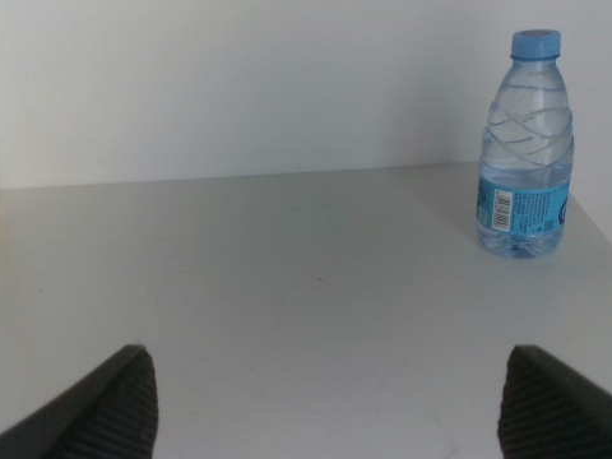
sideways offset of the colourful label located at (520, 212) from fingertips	6.0 inches to the right
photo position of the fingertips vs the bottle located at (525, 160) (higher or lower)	lower
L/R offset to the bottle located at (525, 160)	6.0 inches to the right
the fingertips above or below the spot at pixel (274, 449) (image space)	above
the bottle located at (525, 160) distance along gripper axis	11.9 inches
